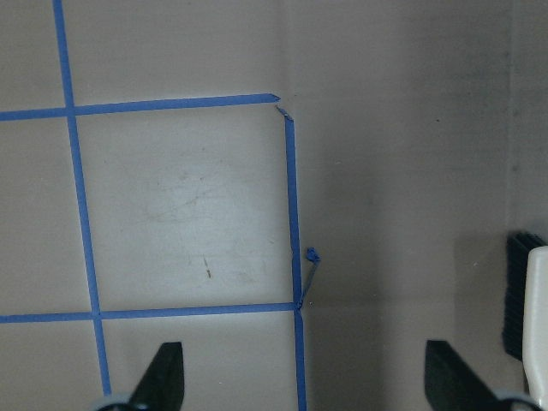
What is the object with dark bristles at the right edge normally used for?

Sweeping or scrubbing

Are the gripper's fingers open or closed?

Open

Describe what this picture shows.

A wrist camera looks down at a plain greyish surface marked with a grid of blue tape lines, with a white-backed, dark-bristled brush at the right edge and two dark gripper fingers at the bottom.

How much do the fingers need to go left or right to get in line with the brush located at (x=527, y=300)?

24.1cm right

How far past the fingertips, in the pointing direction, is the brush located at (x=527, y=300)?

23.9cm

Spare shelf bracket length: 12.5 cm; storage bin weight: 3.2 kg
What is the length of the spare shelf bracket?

12.5 cm

